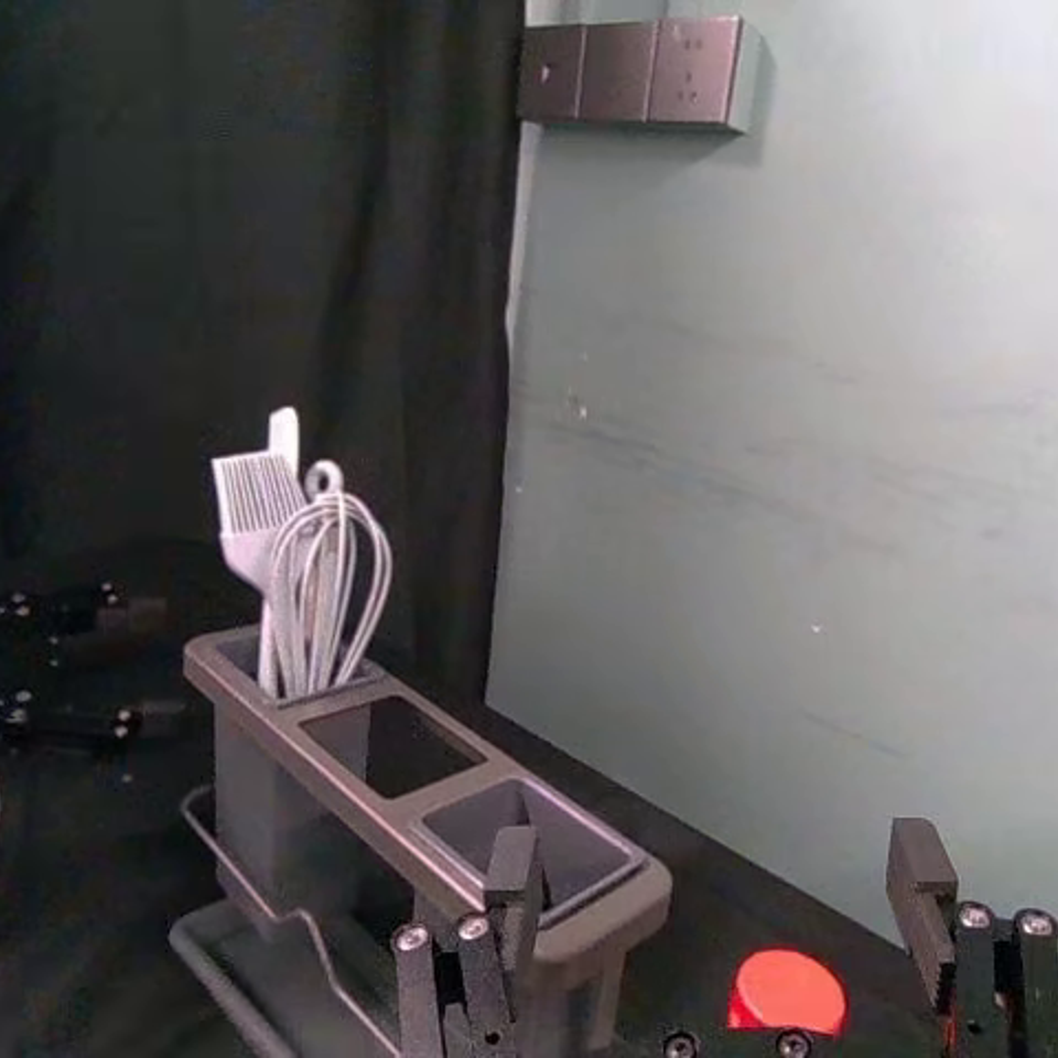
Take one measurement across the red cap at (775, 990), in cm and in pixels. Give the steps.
Real span ≈ 2.9 cm
Endpoints: (734, 987), (842, 995)
Span in pixels = √((842 - 734)² + (995 - 987)²) = 108 px
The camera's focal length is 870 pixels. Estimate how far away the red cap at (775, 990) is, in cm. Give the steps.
Depth = focal length · real span / span in pixels = 870 · 2.9 / 108 = 23.4 cm
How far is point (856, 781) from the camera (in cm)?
83.1
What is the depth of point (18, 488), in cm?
77.1
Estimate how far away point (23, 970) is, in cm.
38.9
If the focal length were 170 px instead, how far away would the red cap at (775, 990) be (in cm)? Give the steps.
Depth = focal length · real span / span in pixels = 170 · 2.9 / 108 = 4.6 cm
